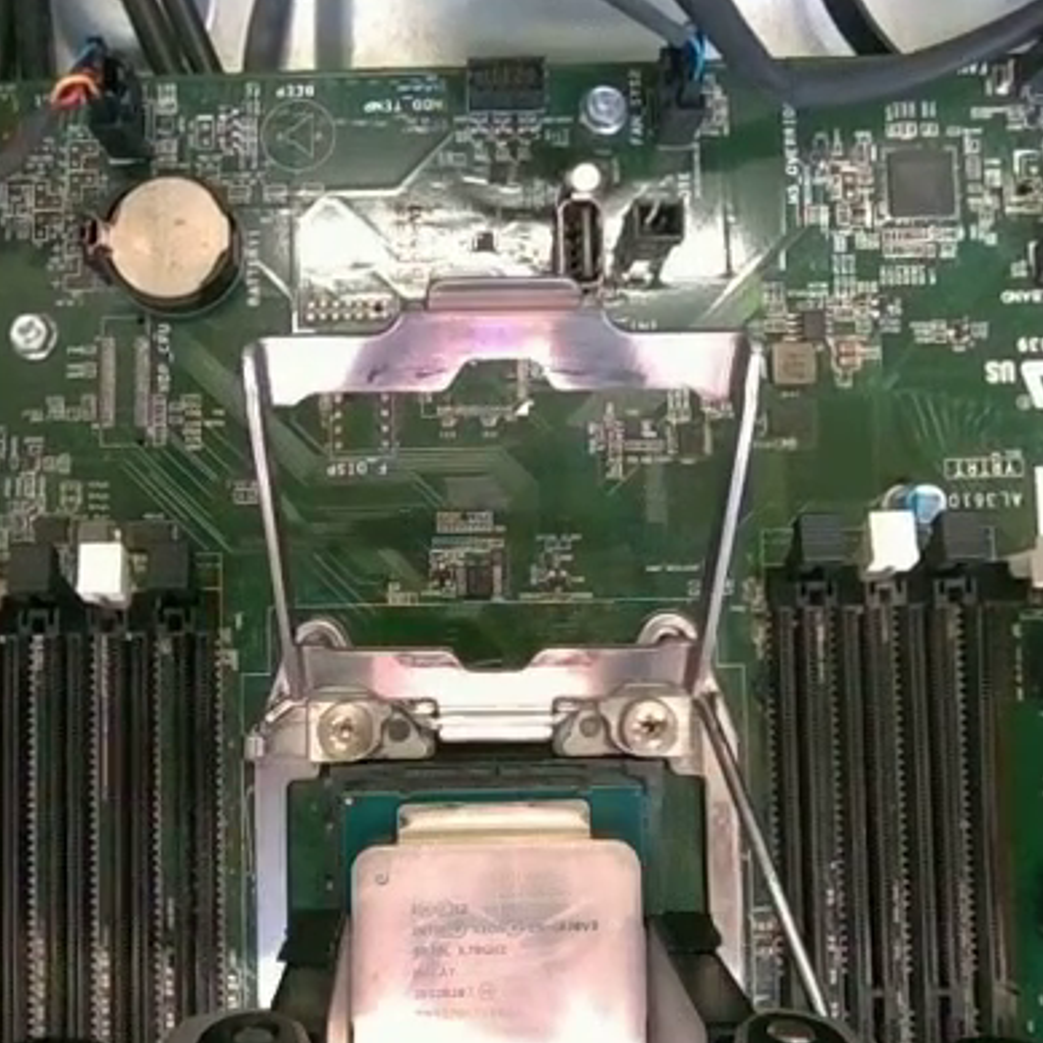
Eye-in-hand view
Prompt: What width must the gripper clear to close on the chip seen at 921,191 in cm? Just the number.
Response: 1.1

